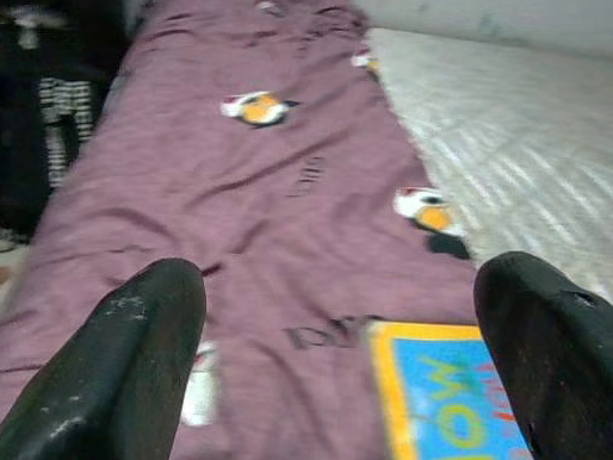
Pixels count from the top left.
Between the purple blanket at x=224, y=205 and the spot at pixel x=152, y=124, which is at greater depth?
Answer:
the spot at pixel x=152, y=124
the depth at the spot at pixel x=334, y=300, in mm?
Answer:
Around 374 millimetres.
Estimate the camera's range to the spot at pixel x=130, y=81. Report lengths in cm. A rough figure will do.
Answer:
It's 79 centimetres away.
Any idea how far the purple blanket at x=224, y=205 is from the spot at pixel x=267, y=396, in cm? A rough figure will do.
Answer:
approx 28 centimetres
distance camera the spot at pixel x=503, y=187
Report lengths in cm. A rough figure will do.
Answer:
The spot at pixel x=503, y=187 sits about 68 centimetres away.
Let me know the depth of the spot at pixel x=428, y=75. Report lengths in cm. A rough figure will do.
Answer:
I'd estimate 106 centimetres.
